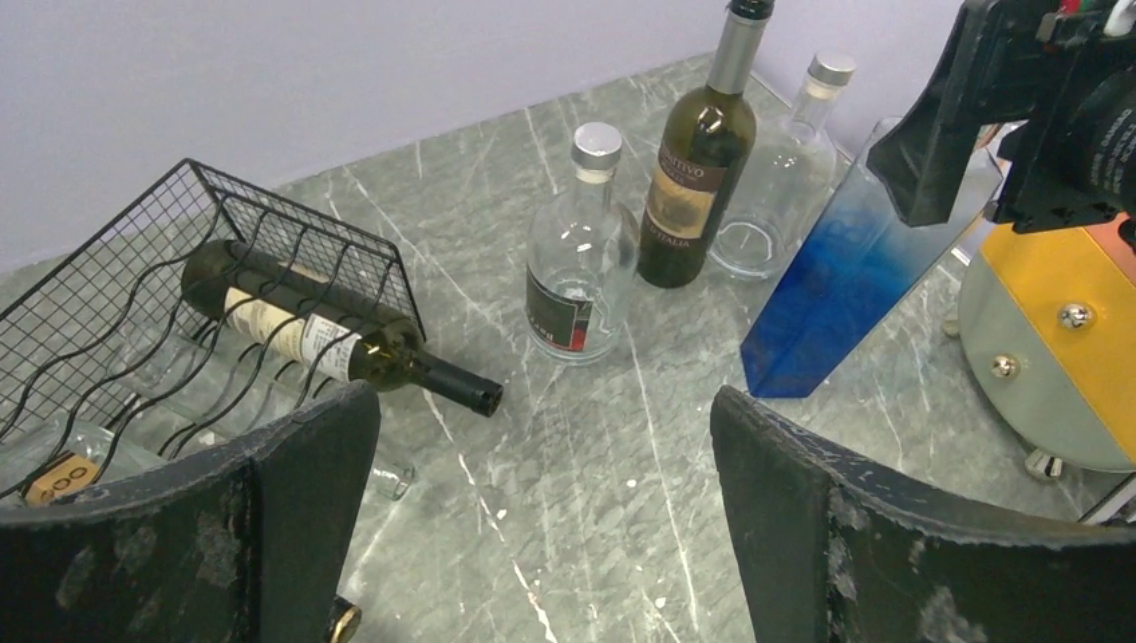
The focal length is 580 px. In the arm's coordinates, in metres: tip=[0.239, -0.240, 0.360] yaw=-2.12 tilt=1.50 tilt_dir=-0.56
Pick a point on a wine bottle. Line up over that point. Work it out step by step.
Wine bottle: at (247, 288)
Where the gripper would land: (514, 611)
Gap right in the image ~ -0.239 m
Gap up in the image ~ 0.228 m
Image right, in the arm's axes = (cos(yaw), sin(yaw)) = (cos(-2.12), sin(-2.12)) = (-0.522, -0.853)
Image up, in the arm's axes = (-sin(yaw), cos(yaw)) = (0.853, -0.522)
Move = gap right * image right + gap up * image up = -0.239 * (-0.522, -0.853) + 0.228 * (0.853, -0.522) = (0.319, 0.085) m
Target = tip + move = (0.239, -0.240) + (0.319, 0.085) = (0.558, -0.155) m
Length of the move = sqrt(0.319**2 + 0.085**2) = 0.330 m
Already lined up (within 0.02 m)? 0.330 >= 0.02, so no
